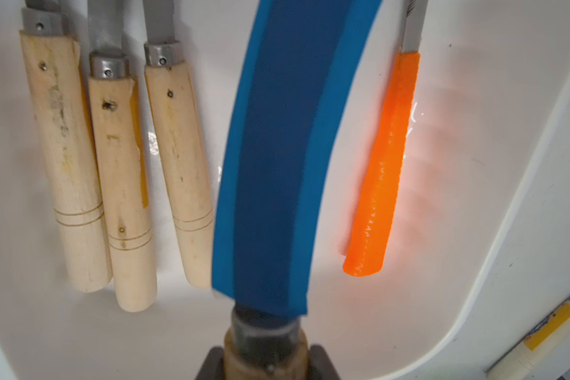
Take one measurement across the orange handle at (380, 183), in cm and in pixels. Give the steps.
Actual span ≈ 14.5 cm
Edge pixels: (360, 276), (410, 52)
Span in pixels = √((410 - 360)² + (276 - 52)²) = 230 px
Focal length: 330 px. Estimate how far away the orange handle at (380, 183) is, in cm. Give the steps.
Distance = focal length × actual span / span in pixels = 330 × 14.5 / 230 = 20.8 cm
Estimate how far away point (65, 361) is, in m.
0.174
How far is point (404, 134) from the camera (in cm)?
20.3
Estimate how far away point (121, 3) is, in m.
0.145
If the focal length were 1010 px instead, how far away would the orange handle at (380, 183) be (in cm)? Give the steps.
Distance = focal length × actual span / span in pixels = 1010 × 14.5 / 230 = 63.7 cm
